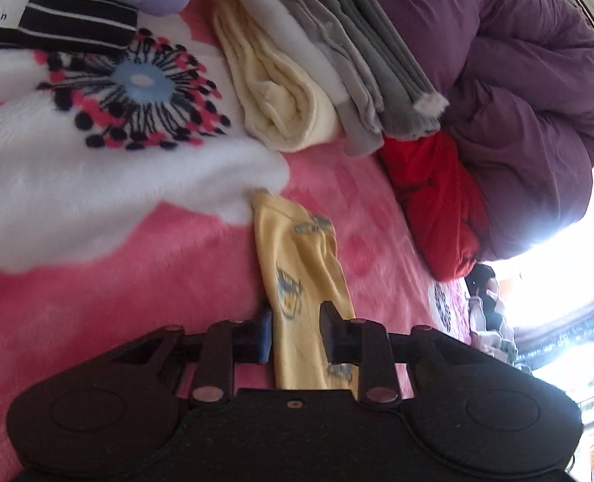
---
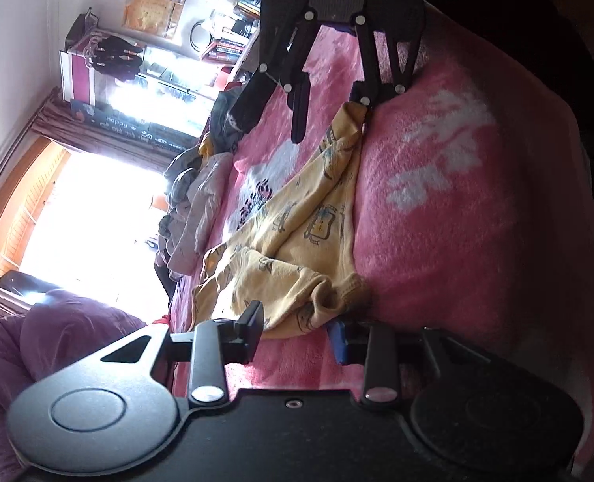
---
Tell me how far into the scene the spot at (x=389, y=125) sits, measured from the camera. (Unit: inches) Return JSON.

{"estimate_in": 6.7}

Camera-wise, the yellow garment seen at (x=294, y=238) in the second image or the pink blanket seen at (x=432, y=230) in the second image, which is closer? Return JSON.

{"estimate": "pink blanket"}

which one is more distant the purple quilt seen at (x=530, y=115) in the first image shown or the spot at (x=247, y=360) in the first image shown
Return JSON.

{"estimate": "purple quilt seen at (x=530, y=115) in the first image shown"}

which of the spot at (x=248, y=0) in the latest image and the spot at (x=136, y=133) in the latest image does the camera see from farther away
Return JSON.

{"estimate": "spot at (x=136, y=133) in the latest image"}

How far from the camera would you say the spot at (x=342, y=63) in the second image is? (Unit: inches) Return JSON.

{"estimate_in": 11.8}

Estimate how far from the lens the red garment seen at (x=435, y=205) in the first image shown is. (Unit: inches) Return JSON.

{"estimate_in": 17.0}

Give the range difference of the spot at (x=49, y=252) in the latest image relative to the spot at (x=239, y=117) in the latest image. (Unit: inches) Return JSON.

{"estimate_in": 79.8}

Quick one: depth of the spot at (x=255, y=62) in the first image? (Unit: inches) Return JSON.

{"estimate_in": 7.6}

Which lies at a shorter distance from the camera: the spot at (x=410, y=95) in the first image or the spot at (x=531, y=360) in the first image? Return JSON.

{"estimate": "spot at (x=410, y=95) in the first image"}

